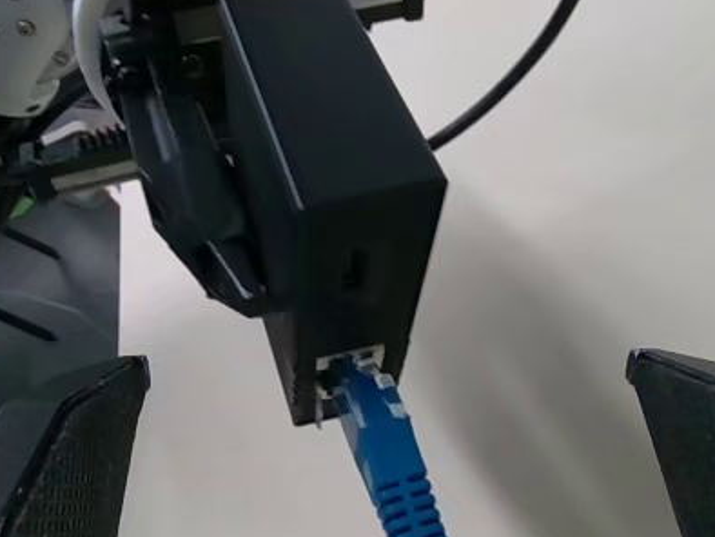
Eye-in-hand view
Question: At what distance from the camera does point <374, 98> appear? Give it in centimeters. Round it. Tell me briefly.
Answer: The z-distance from the camera to point <374, 98> is 10 cm.

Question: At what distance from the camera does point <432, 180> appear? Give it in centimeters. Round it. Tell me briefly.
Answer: The z-distance from the camera to point <432, 180> is 9 cm.

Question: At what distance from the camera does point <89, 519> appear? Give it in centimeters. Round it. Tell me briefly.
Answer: The z-distance from the camera to point <89, 519> is 7 cm.

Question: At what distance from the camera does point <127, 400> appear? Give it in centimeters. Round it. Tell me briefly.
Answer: The z-distance from the camera to point <127, 400> is 9 cm.

